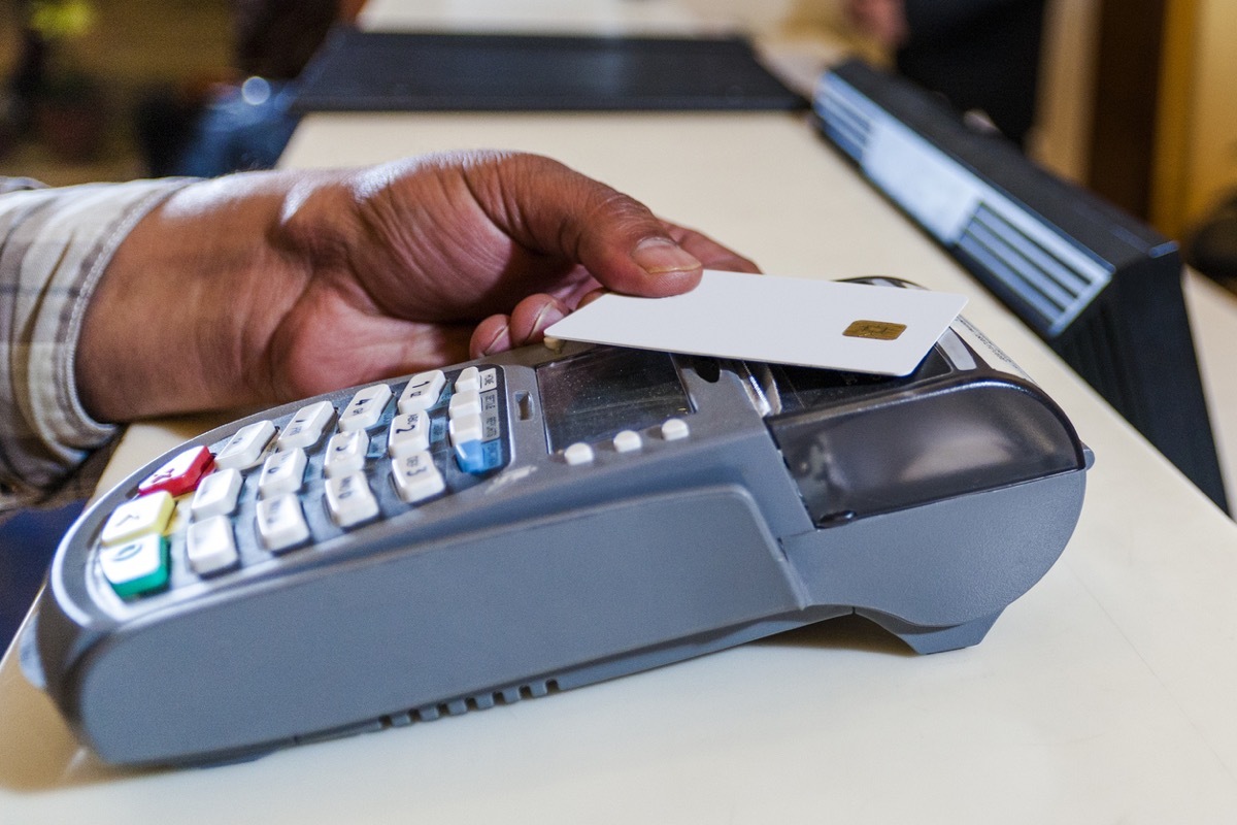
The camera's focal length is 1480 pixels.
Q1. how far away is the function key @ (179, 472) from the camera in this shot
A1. 27.2cm

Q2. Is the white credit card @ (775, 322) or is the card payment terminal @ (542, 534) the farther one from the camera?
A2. the white credit card

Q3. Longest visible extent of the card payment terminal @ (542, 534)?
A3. 18.4cm

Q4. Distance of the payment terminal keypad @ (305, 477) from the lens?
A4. 26.6cm

